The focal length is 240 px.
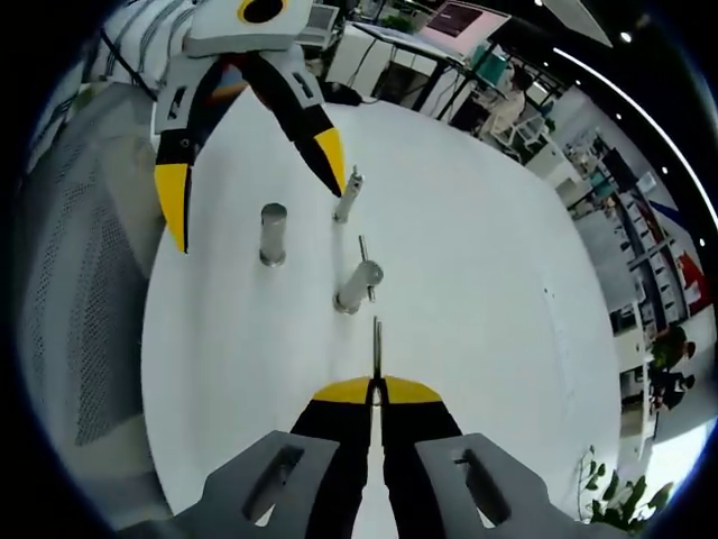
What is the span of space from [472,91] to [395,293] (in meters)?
2.379

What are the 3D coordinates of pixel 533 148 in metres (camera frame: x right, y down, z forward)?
(2.327, -1.788, 2.464)

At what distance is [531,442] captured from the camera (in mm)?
217

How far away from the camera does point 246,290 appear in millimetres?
188

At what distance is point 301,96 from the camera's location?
12.4cm

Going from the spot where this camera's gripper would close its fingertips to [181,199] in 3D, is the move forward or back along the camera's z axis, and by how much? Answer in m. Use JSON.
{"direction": "back", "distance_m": 0.038}

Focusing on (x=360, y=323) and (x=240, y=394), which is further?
(x=360, y=323)

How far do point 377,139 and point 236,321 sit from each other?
35.2 centimetres

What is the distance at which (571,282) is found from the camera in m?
0.450

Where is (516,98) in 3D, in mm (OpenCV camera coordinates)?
(1331, -1603, 1411)

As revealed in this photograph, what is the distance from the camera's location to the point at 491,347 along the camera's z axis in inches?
10.21

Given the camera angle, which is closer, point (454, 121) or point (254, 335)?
point (254, 335)

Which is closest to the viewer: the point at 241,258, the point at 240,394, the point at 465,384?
the point at 240,394

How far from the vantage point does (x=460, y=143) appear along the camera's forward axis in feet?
1.647

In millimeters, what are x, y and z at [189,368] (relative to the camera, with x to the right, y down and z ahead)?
(-148, 78, 140)

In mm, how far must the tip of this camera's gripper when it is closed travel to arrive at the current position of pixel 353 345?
80

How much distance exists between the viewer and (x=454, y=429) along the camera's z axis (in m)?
0.062

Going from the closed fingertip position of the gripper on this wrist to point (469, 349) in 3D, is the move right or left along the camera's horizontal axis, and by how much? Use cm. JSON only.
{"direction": "right", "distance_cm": 10.9}

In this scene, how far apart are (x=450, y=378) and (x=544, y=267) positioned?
14.04 inches

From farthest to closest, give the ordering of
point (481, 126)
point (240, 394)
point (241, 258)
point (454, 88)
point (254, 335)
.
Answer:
1. point (481, 126)
2. point (454, 88)
3. point (241, 258)
4. point (254, 335)
5. point (240, 394)

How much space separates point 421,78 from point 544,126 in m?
2.591

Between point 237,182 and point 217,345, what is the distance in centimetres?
18.1

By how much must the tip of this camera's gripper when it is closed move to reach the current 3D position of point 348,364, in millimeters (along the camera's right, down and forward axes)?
(-23, 16, 69)

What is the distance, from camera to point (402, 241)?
276 millimetres

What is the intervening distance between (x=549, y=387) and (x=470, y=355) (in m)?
0.200

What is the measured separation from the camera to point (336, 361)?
192mm

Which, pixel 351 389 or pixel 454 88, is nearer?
pixel 351 389
